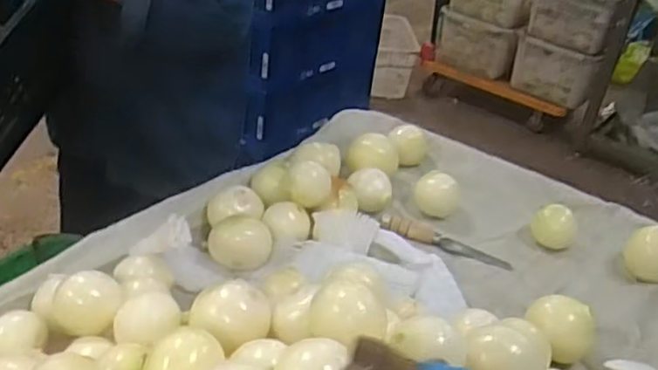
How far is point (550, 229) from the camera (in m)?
1.011
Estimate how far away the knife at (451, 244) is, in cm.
100.0
